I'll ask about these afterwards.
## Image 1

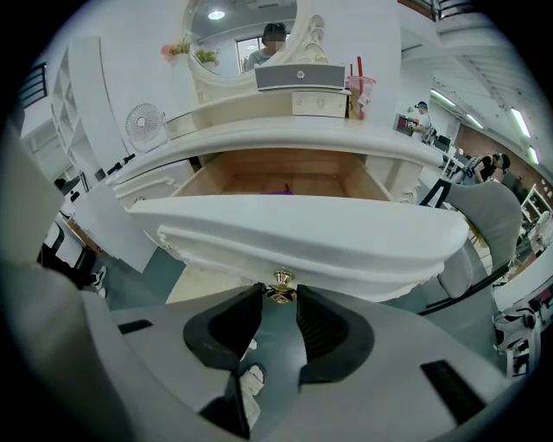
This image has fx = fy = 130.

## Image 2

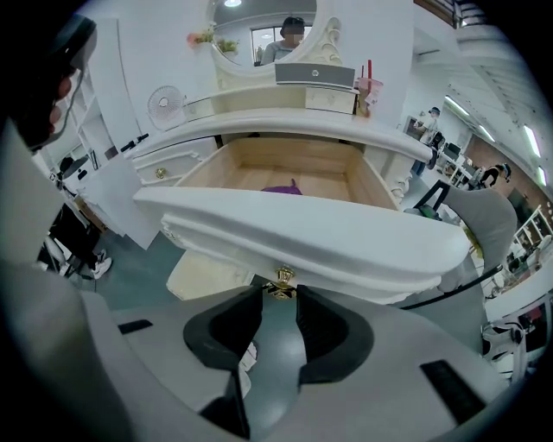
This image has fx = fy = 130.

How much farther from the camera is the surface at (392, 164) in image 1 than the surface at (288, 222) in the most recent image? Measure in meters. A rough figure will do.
0.10 m.
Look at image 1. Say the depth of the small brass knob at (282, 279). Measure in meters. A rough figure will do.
0.11 m.
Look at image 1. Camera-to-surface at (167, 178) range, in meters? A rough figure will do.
0.23 m.
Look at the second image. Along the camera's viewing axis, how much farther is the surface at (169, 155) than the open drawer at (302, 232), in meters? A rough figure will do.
0.19 m.
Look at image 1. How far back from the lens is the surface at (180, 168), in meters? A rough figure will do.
0.22 m.
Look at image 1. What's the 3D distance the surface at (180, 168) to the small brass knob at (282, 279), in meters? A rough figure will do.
0.28 m.
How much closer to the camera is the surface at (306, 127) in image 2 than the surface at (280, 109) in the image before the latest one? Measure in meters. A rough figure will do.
0.20 m.
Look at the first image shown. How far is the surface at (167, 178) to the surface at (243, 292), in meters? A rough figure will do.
0.30 m.
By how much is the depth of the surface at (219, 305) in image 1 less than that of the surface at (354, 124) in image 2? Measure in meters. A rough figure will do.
0.11 m.
